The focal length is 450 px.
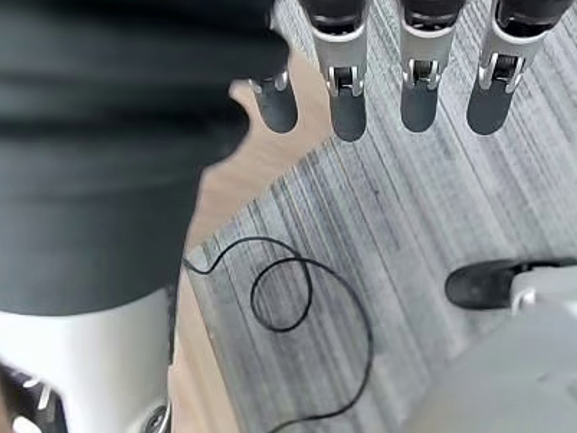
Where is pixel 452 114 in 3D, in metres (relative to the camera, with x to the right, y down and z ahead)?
(0.244, -0.152, 0.660)

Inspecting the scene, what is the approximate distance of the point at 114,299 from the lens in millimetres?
62

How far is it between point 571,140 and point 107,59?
664 mm

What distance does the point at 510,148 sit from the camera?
614 millimetres

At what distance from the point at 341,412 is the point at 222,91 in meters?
0.71

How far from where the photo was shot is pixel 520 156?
23.84 inches

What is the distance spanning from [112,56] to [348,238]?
2.240 feet

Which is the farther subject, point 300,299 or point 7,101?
point 300,299

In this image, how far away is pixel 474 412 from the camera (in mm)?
141

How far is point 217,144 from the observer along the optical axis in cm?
6.5

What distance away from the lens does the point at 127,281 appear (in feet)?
0.20

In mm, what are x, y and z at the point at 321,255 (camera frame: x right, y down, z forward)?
(55, 64, 742)

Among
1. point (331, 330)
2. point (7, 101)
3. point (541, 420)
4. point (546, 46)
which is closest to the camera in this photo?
point (7, 101)

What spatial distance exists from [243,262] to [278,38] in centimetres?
76.2

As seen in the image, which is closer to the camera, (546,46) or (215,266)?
(546,46)

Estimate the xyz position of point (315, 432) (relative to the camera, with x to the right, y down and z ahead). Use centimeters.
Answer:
(4.4, 34.4, 70.9)

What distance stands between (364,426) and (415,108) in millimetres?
614

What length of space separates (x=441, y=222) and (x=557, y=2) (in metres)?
0.58

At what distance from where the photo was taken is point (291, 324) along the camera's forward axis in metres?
0.76

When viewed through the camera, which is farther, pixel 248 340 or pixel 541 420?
pixel 248 340

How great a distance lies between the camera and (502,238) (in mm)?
604

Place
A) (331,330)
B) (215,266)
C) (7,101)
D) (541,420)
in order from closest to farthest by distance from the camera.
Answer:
(7,101) < (541,420) < (331,330) < (215,266)

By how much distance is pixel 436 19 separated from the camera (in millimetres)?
121
